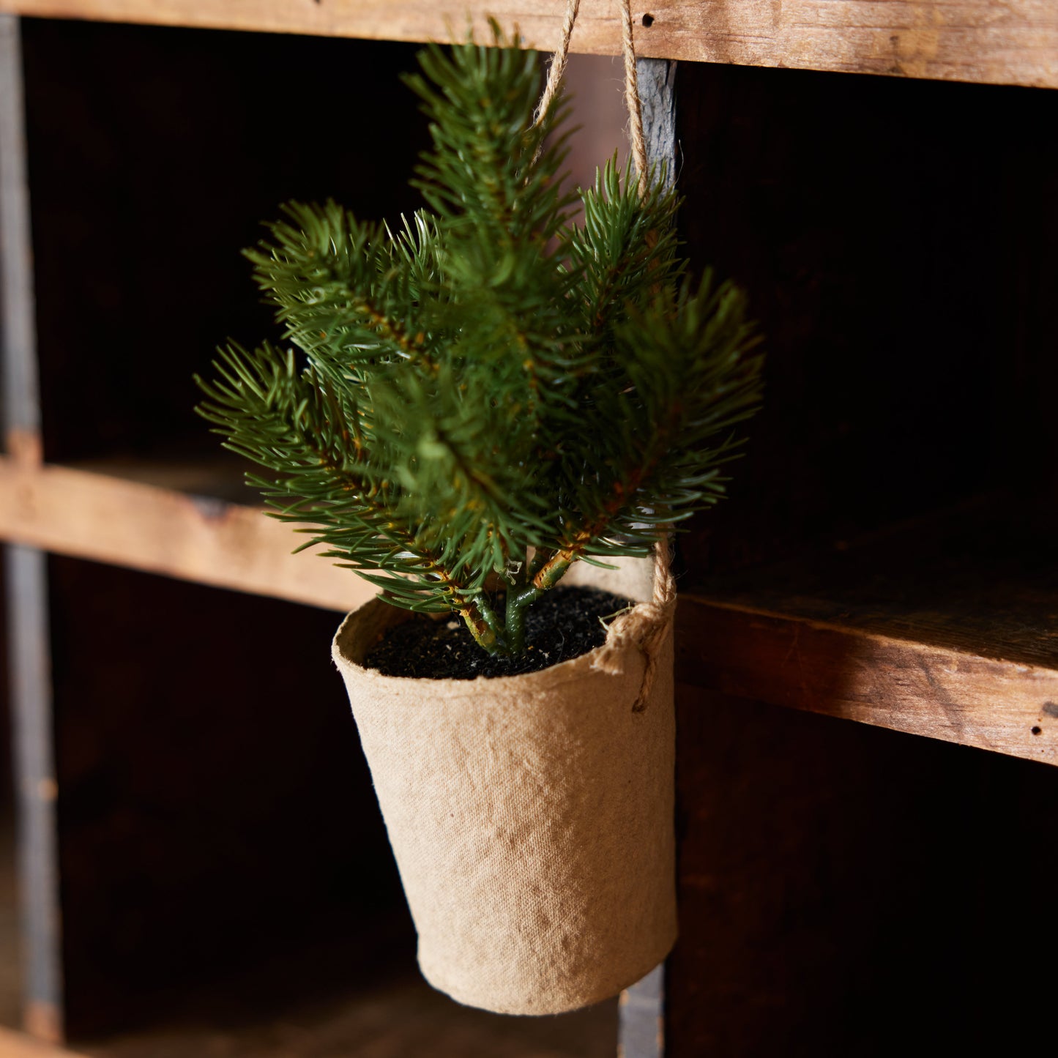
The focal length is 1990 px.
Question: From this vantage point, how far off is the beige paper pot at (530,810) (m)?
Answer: 0.500 meters

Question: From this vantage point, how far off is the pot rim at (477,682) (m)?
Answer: 0.485 meters

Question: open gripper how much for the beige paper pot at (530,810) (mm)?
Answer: 73 millimeters

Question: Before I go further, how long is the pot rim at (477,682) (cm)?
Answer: 7.6 centimeters

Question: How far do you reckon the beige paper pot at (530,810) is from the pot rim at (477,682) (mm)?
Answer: 39 millimeters

